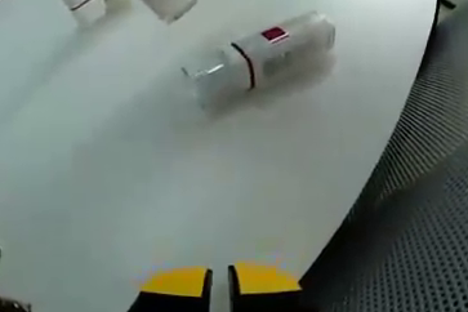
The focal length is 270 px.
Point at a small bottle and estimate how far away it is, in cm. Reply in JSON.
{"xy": [246, 65], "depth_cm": 17.5}
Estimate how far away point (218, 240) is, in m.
0.144
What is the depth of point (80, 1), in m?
0.266
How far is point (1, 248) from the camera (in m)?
0.155
